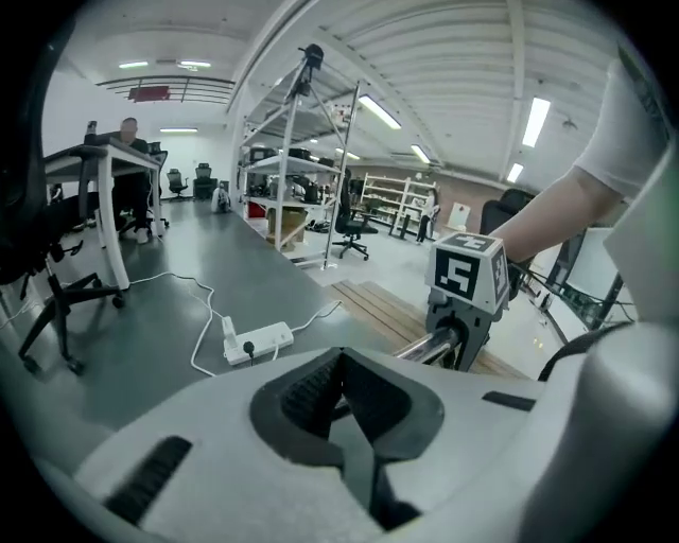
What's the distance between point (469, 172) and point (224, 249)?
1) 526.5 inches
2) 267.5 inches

2) 267.5 inches

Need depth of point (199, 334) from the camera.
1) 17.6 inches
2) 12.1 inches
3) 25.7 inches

1) 17.6 inches

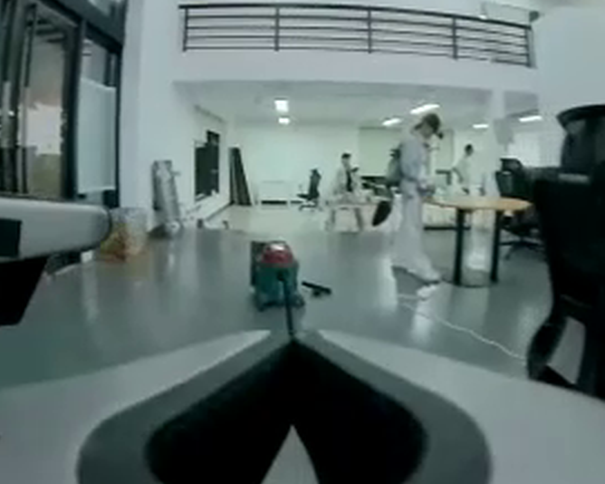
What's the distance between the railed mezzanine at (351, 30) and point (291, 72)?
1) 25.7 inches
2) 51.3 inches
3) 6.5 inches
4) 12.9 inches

2) 51.3 inches

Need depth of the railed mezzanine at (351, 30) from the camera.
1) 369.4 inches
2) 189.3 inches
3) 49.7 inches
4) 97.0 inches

2) 189.3 inches

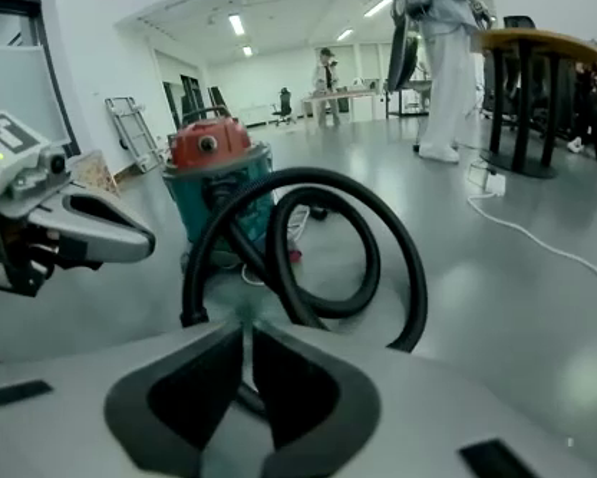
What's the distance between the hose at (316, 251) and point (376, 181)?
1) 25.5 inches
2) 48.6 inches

1) 25.5 inches

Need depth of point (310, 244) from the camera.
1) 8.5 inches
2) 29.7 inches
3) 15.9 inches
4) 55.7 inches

2) 29.7 inches

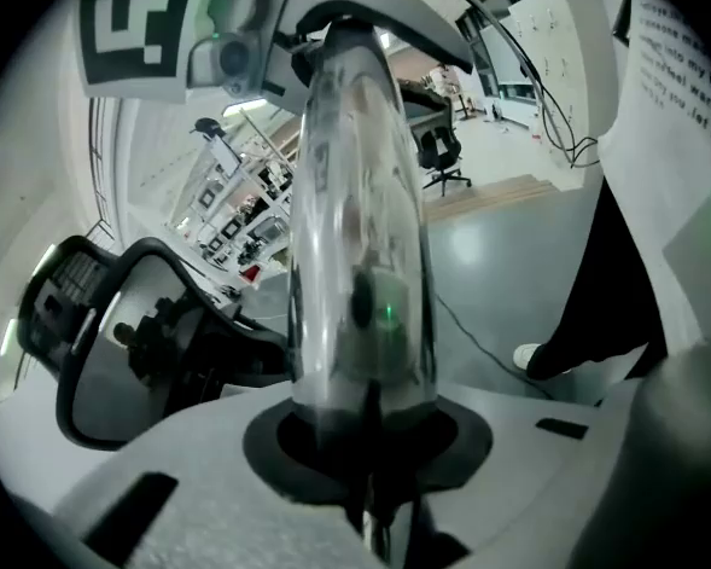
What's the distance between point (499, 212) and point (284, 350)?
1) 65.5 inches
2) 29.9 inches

1) 65.5 inches

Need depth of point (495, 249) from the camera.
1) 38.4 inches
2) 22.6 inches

1) 38.4 inches

